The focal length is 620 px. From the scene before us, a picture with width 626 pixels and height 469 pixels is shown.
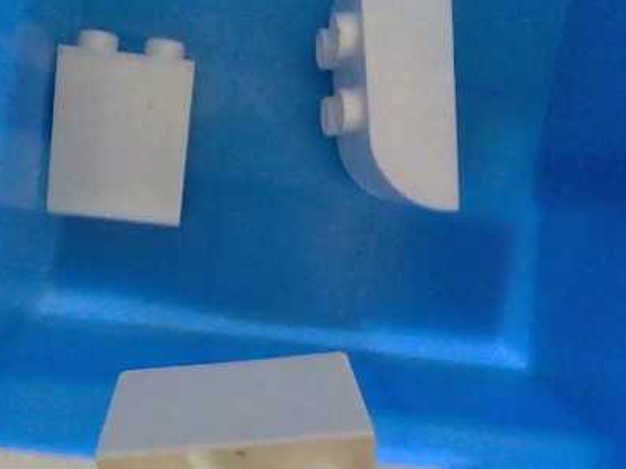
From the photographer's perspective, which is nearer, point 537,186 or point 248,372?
point 248,372

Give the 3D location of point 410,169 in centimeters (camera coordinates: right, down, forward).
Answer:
(2.0, -1.4, 13.5)

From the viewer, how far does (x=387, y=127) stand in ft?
0.434

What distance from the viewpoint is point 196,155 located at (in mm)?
159

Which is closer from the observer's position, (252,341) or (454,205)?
(454,205)

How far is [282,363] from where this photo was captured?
0.087m

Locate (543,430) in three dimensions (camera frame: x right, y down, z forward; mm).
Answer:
(47, 40, 127)

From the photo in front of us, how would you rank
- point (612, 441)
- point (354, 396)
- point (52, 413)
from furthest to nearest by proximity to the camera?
1. point (612, 441)
2. point (52, 413)
3. point (354, 396)

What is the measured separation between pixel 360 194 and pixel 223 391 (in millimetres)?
96

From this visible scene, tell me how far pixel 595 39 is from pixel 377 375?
0.319 feet

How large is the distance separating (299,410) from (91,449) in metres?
0.057

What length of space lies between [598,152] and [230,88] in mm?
89

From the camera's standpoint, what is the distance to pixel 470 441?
0.123m

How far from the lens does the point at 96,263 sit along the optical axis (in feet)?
0.516

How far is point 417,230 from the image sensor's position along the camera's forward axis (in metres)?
0.171

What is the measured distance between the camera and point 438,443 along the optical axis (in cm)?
12.2

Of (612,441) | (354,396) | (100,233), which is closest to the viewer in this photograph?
(354,396)

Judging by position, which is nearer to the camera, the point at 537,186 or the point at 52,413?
the point at 52,413

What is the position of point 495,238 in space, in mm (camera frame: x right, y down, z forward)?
(49, 1, 175)

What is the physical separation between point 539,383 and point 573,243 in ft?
0.116

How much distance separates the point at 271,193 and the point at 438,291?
54mm

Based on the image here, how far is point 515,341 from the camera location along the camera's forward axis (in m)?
0.173

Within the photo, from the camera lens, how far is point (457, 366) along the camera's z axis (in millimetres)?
162
